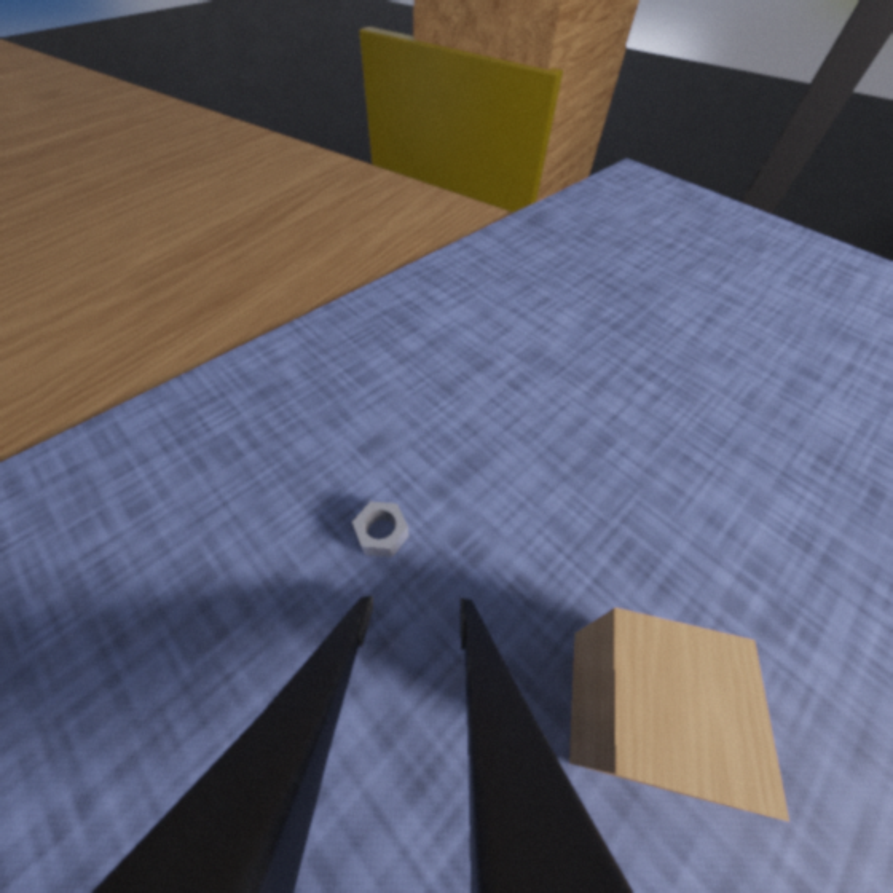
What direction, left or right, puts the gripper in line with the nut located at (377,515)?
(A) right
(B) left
(B) left
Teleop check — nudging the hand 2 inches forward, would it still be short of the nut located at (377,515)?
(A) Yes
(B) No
(B) No
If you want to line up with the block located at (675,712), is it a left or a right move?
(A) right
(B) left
(A) right
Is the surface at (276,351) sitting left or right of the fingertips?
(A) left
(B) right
(A) left
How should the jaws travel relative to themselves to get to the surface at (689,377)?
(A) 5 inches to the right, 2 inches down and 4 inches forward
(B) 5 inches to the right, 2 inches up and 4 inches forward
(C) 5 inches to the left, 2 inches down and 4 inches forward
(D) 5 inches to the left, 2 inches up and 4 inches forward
(B) 5 inches to the right, 2 inches up and 4 inches forward
